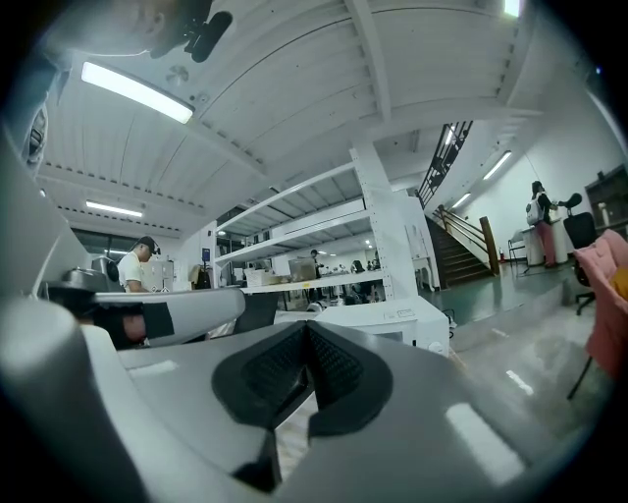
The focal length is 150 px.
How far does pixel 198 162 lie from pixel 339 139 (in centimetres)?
203.1

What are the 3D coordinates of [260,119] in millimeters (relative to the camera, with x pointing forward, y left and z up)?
(1349, 602, 1534)

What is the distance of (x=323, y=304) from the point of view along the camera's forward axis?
71.54 inches

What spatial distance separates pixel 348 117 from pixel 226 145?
1592 mm

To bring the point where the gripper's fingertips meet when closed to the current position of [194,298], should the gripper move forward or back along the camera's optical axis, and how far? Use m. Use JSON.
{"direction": "back", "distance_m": 0.030}

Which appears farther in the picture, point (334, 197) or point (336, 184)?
point (334, 197)

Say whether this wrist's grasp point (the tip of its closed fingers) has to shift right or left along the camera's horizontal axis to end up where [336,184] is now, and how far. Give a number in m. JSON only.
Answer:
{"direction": "right", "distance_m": 0.226}

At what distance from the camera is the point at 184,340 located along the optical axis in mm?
64

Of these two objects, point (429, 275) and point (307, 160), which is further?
point (429, 275)

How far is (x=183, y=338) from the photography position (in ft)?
0.209

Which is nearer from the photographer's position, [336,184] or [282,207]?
[336,184]

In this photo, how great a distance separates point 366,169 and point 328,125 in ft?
2.823

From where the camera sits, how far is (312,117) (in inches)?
56.85

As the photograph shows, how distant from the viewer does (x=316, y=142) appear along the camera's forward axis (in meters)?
1.770

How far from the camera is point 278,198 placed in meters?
1.332

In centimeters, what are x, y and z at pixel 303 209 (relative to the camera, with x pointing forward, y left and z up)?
(171.8, 9.9, 48.2)

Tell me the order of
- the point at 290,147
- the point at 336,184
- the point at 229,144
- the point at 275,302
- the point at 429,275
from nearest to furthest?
the point at 275,302, the point at 336,184, the point at 229,144, the point at 290,147, the point at 429,275

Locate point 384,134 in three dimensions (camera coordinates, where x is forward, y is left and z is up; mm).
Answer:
(1454, -894, 1443)

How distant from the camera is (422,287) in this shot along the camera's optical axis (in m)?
3.044

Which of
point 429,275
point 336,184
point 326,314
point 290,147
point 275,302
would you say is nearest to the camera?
point 326,314

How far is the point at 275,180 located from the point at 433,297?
339.0cm

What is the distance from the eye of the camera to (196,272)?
12.103 feet

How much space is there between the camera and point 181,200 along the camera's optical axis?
241.4cm

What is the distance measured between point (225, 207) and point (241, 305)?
131.88 inches

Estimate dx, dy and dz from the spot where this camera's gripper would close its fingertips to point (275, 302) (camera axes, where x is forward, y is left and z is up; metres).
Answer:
(0.898, 0.254, -0.313)

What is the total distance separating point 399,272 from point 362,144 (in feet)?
4.739

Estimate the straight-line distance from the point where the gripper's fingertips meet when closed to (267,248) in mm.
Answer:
1435
